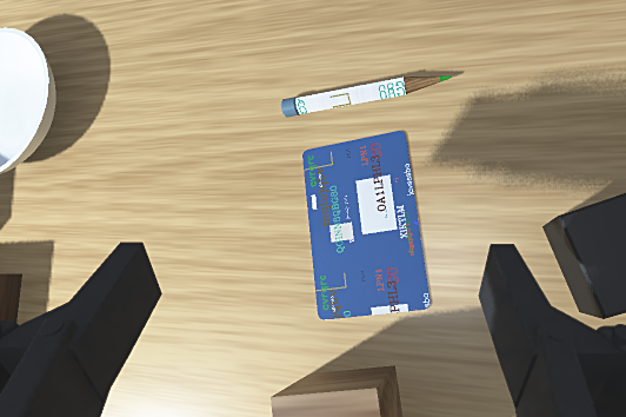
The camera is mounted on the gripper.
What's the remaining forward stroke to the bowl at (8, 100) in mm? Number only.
168

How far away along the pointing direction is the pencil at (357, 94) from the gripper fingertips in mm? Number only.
105

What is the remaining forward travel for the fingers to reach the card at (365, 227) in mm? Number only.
65

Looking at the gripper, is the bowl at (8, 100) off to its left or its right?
left

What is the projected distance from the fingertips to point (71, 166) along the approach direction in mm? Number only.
128

